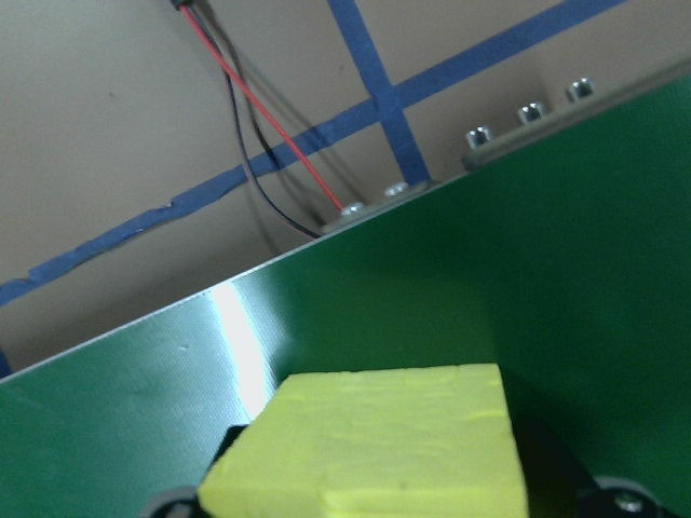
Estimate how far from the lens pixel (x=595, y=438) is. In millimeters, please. Depth: 138 mm.
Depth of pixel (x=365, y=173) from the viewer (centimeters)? About 20.8 cm.
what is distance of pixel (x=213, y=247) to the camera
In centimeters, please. I'd say 22.8 cm.
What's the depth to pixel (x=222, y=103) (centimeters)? The camera is 21.7 cm from pixel (x=222, y=103).
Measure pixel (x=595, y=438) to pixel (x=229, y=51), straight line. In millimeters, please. Around 198 mm, point to point.
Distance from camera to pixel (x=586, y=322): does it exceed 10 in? No
